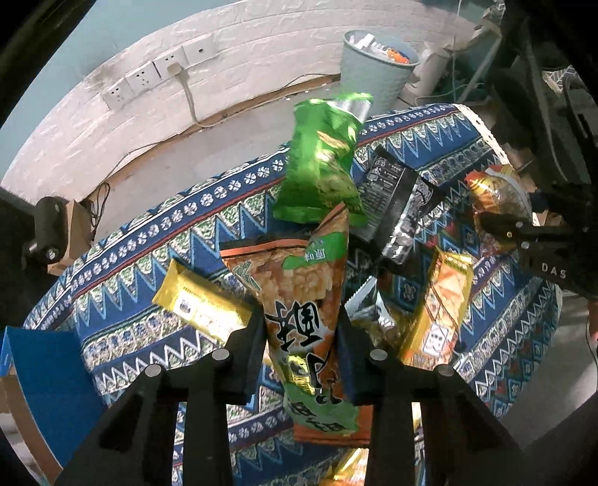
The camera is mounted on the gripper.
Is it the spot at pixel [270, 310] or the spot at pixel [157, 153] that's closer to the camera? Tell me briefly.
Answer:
The spot at pixel [270, 310], I think.
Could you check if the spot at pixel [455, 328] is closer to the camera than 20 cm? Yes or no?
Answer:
Yes.
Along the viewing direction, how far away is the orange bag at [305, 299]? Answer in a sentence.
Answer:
It's about 9.6 cm away.
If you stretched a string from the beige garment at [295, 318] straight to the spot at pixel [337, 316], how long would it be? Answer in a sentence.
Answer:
This photo doesn't show any beige garment.
